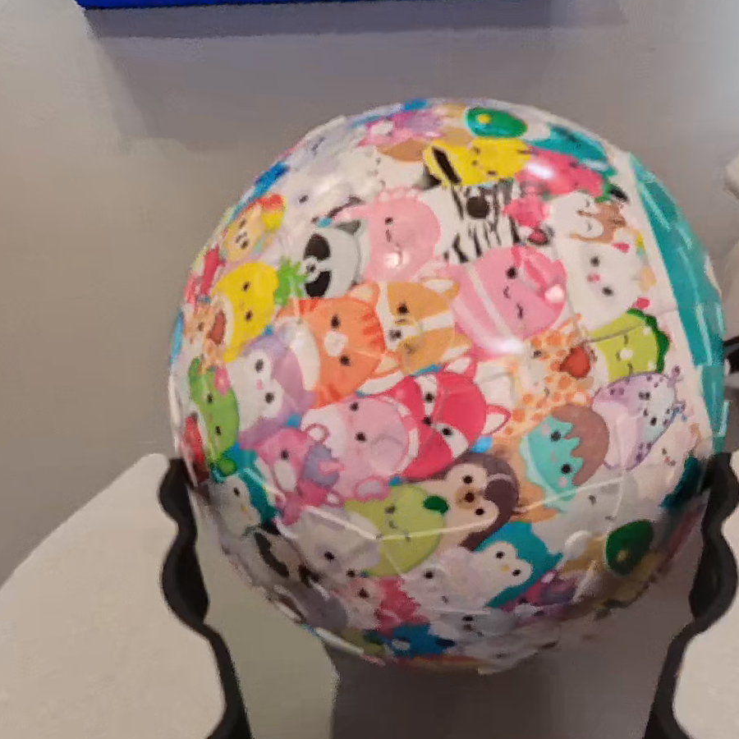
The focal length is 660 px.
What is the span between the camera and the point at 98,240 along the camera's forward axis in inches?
12.74

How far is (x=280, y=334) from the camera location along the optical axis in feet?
0.361

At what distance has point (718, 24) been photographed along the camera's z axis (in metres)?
0.369

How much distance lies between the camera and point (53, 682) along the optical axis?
7.5 cm

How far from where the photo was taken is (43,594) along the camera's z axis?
9.0 cm

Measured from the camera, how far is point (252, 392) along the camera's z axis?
11.2cm

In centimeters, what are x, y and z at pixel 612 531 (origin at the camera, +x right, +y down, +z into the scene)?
(4.1, 2.7, 10.2)

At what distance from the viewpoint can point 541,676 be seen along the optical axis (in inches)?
7.17

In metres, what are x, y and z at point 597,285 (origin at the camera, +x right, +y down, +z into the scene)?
(0.037, -0.012, 0.104)

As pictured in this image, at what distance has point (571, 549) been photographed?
0.101 metres

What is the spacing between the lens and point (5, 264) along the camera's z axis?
321 millimetres
